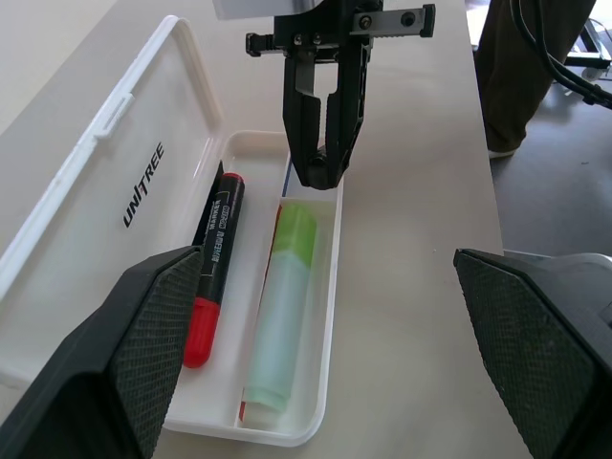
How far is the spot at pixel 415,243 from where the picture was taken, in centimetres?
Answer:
23.5 cm
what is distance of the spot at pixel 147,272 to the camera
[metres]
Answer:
0.076 m
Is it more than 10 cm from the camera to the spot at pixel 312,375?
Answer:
Yep
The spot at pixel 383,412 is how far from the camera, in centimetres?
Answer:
18.4 cm
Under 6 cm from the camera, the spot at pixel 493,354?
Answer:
Nope
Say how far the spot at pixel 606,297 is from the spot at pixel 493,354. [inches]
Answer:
12.7 in
